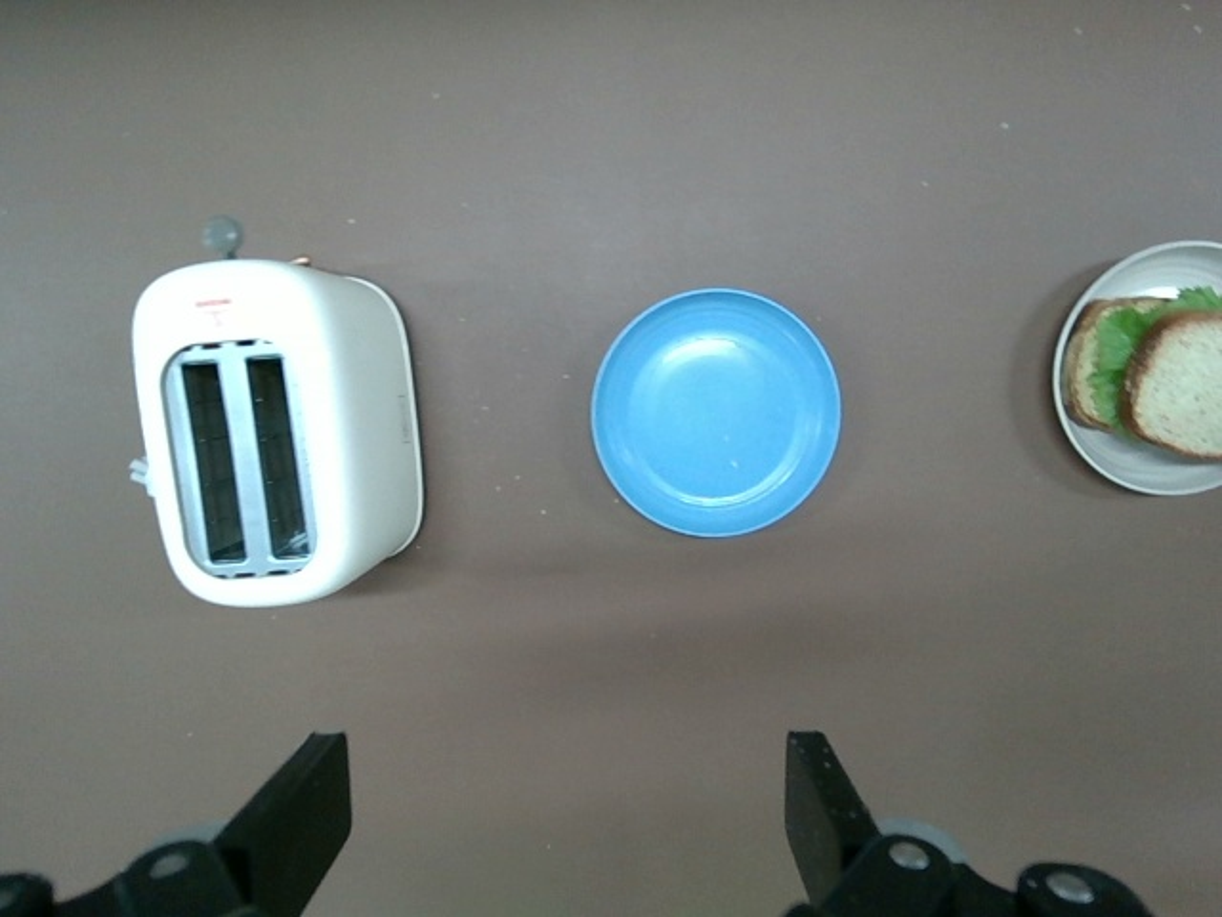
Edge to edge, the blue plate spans 0.198 metres.
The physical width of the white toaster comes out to 0.191 metres.
